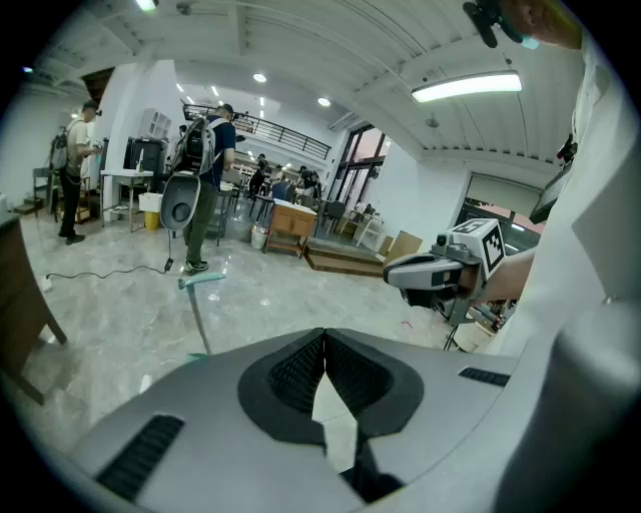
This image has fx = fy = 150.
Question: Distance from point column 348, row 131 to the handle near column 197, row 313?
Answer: 794 cm

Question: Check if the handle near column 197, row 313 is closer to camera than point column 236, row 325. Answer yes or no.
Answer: Yes

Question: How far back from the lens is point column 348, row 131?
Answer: 561 cm

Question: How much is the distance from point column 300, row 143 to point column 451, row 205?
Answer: 624 cm

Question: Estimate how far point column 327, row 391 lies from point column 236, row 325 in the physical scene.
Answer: 74 cm

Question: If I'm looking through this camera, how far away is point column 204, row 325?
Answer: 83 cm

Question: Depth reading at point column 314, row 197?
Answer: 281 cm

